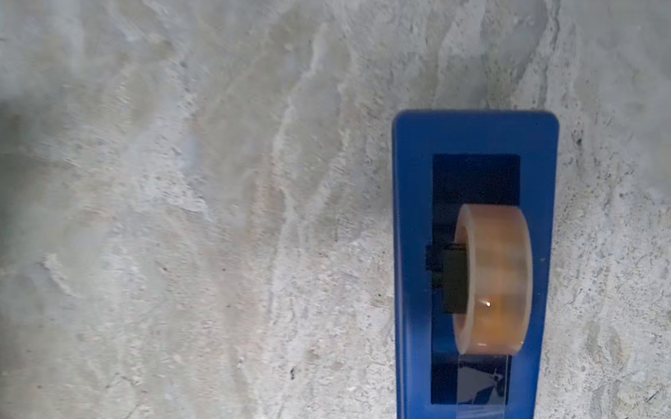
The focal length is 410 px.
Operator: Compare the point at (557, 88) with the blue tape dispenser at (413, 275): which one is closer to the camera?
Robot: the blue tape dispenser at (413, 275)
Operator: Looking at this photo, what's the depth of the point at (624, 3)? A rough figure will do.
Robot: 193mm
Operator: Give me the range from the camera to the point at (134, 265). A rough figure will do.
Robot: 233mm
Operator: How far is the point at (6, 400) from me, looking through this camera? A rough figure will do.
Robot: 242mm
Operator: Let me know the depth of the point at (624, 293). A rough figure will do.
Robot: 178mm
